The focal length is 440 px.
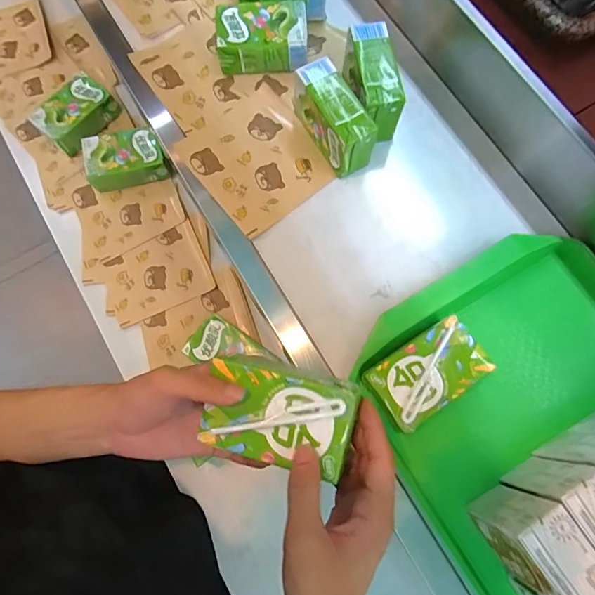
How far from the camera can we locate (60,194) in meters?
0.644

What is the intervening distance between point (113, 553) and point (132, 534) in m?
0.037

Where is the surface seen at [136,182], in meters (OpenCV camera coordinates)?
(-0.233, -0.166, 0.641)

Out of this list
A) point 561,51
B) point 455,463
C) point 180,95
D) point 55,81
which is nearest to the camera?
point 455,463

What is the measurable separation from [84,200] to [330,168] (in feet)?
1.226

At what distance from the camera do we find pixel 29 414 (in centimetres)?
33.2

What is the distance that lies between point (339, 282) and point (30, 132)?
1.818 ft

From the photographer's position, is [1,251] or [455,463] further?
[1,251]

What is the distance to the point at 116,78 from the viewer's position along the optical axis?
2.264 ft

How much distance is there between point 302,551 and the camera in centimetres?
25.6

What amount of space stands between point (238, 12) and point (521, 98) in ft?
1.281

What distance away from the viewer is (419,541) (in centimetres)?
52.4

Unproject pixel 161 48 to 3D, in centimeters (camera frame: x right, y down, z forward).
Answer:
(-17.3, -31.7, 56.9)

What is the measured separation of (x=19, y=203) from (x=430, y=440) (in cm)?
152.7

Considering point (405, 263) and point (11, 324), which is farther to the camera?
point (11, 324)

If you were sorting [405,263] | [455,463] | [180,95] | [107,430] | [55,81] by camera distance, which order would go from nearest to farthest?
1. [107,430]
2. [455,463]
3. [405,263]
4. [180,95]
5. [55,81]

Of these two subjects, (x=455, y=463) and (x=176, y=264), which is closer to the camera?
(x=455, y=463)

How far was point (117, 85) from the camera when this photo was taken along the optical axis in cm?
69.5

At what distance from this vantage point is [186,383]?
0.304 meters

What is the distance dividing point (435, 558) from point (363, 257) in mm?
361

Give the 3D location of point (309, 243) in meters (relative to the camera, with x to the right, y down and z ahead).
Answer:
(0.013, -0.060, 0.491)

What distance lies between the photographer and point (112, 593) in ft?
0.995

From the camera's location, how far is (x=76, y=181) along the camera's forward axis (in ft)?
2.127
